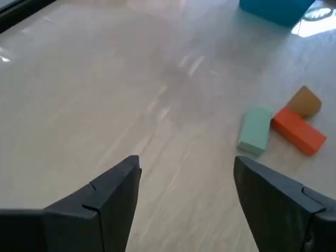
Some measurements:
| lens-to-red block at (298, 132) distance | 27.1 centimeters. |
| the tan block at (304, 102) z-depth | 28.3 centimeters. |
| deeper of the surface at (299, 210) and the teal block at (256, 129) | The teal block at (256, 129). |
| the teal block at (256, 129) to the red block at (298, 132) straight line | 5.3 centimeters. |
